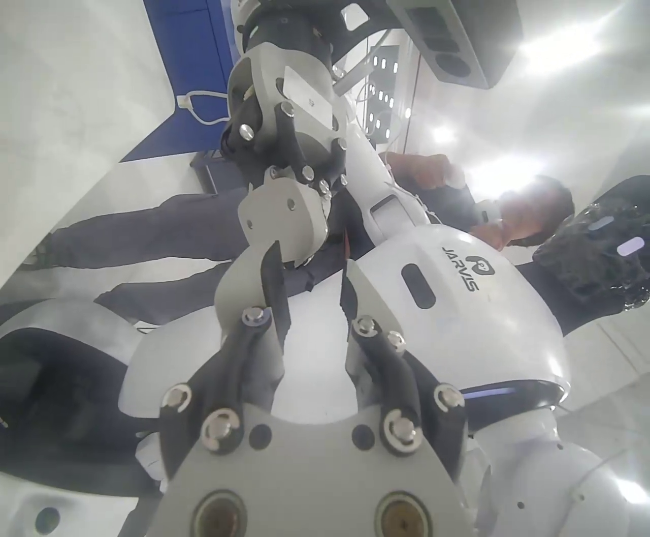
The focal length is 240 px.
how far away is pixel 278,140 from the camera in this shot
4.9 inches
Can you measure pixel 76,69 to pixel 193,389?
17.5 inches
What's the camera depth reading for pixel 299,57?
5.5 inches
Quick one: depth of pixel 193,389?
2.9 inches
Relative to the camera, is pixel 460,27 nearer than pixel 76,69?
yes
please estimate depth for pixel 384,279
13.2 inches
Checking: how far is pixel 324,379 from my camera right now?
12.4 inches
